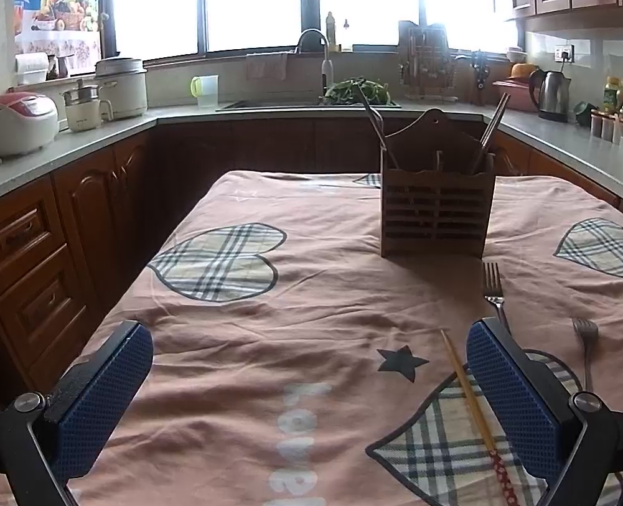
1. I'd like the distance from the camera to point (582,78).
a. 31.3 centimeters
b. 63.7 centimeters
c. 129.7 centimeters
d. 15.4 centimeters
c
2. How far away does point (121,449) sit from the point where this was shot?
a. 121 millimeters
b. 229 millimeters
b
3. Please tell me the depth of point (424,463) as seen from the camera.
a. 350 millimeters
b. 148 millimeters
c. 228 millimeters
c
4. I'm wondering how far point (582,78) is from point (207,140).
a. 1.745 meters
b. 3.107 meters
a
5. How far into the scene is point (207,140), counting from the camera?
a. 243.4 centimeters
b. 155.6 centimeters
b
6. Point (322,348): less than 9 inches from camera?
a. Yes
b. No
b
